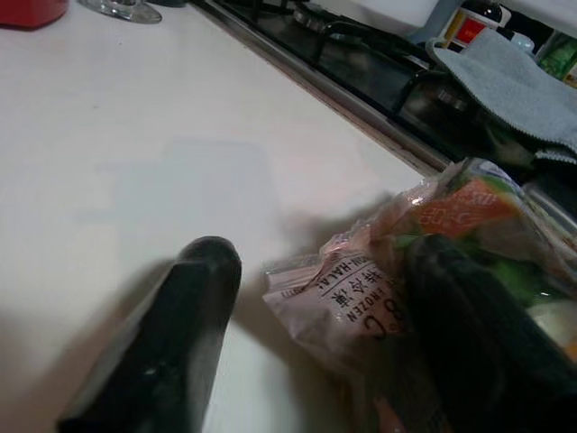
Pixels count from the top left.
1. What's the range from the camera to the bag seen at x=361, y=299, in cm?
about 9.1 cm
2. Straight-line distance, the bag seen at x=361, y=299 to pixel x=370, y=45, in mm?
about 353 mm
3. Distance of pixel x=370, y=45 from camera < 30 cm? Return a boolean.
false
